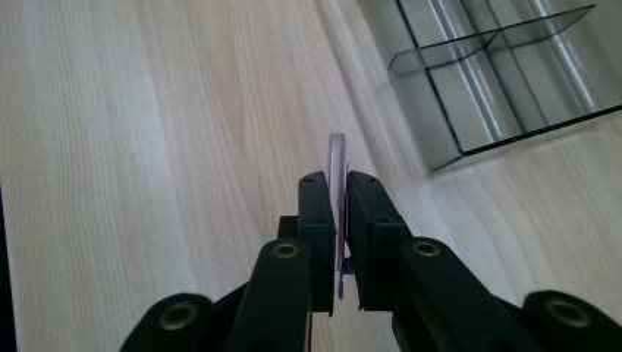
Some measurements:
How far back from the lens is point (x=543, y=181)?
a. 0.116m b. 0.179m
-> b. 0.179m
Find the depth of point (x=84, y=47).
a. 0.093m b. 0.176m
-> b. 0.176m
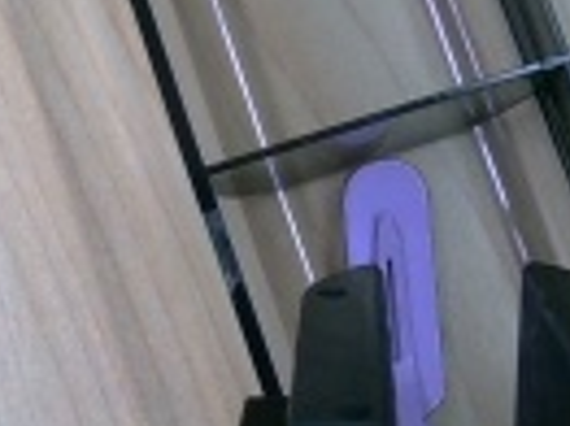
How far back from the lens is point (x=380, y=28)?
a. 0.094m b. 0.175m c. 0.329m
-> b. 0.175m
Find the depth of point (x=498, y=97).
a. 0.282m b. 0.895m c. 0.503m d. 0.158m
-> d. 0.158m
